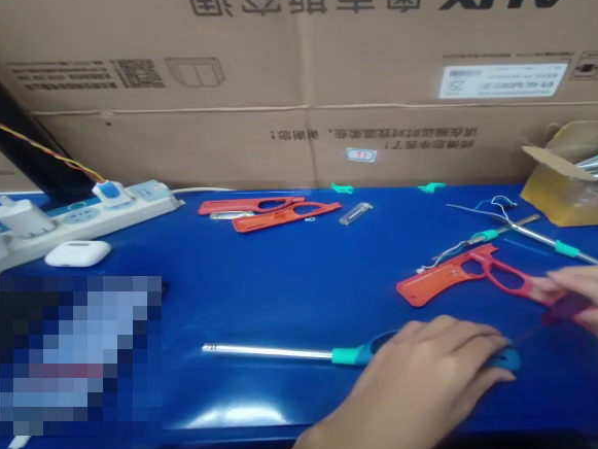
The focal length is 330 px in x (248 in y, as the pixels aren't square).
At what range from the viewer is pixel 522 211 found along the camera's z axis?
423 mm

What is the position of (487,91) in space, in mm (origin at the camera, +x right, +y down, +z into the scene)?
(234, -218, 360)

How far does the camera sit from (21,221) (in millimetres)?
457

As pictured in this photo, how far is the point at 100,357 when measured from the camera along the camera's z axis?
1.155 ft

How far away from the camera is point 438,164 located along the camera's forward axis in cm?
46.9

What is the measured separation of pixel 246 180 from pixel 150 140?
0.480 ft

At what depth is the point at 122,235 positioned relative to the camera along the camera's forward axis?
479mm

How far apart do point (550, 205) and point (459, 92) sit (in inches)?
9.20

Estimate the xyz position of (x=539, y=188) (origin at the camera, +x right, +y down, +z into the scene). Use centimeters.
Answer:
(34.3, -6.7, 41.4)

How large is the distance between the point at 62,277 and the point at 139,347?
0.154 metres

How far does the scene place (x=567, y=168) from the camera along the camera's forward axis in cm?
33.6

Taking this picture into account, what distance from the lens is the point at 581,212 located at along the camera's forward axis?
0.365 metres

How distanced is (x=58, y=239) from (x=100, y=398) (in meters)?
0.245

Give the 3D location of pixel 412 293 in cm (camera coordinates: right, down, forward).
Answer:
(12.1, 9.5, 33.6)

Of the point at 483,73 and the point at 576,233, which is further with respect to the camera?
the point at 576,233

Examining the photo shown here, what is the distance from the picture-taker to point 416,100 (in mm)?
388

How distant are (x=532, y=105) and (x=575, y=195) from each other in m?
0.161

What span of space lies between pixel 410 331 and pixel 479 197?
1.069 feet

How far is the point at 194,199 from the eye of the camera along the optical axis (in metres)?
0.542
